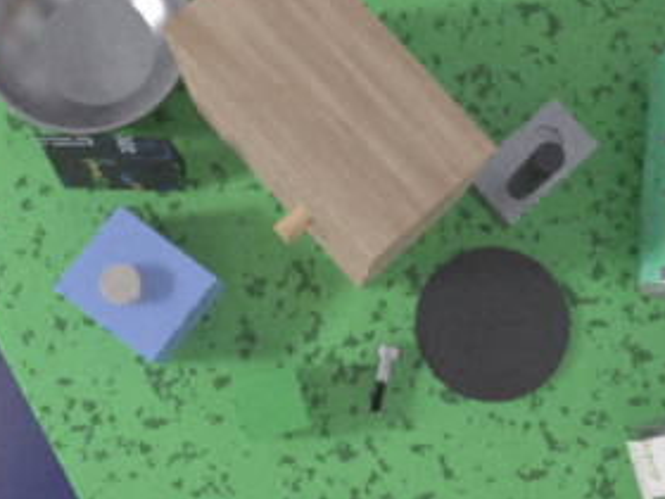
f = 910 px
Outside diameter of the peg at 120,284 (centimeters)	2.0
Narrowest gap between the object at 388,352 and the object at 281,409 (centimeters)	3.2
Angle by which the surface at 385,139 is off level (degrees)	0
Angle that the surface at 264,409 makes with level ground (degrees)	0
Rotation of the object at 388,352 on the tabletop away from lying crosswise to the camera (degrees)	77
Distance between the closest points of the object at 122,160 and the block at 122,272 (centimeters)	1.6
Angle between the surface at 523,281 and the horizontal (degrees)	0
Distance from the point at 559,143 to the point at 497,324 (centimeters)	10.6
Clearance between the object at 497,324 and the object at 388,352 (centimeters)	1.0
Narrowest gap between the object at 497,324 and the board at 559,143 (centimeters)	1.0
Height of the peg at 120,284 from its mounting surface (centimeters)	0.9
